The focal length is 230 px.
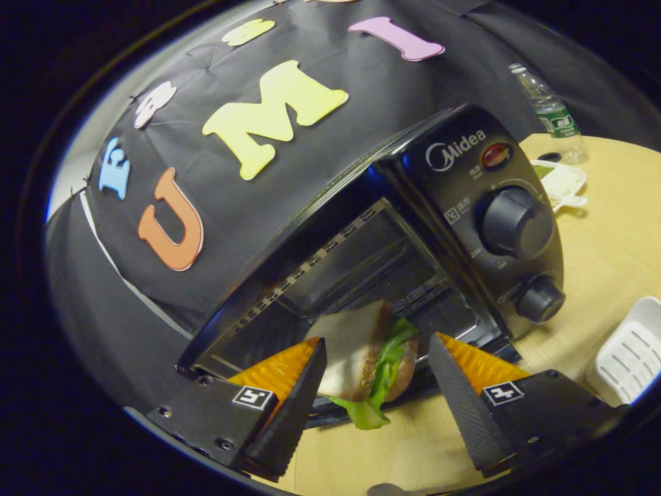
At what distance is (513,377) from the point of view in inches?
2.24

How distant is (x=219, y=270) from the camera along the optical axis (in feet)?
1.98

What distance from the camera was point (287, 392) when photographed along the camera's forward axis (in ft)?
0.25

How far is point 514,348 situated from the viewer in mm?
107

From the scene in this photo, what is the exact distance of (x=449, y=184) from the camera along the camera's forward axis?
0.07 meters

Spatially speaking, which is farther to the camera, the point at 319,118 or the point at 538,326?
the point at 319,118

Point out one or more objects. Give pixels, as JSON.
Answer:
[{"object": "white tray", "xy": [636, 348]}, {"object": "water bottle", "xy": [549, 109]}, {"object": "sandwich", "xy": [365, 358]}]

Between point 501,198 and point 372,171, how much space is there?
5.7 cm

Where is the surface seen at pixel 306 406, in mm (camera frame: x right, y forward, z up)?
(-17, 82, -87)

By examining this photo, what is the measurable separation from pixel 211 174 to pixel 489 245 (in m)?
0.59

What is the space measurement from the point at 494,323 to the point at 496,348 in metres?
0.04

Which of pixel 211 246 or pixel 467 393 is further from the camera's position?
pixel 211 246

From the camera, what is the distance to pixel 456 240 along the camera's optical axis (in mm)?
83

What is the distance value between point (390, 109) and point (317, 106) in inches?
6.70

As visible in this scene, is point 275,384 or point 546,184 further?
point 546,184

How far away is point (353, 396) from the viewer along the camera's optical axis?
11.3 centimetres

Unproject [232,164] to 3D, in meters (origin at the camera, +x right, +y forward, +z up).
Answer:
(-0.251, 0.474, 0.229)

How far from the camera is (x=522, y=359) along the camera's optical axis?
0.10m
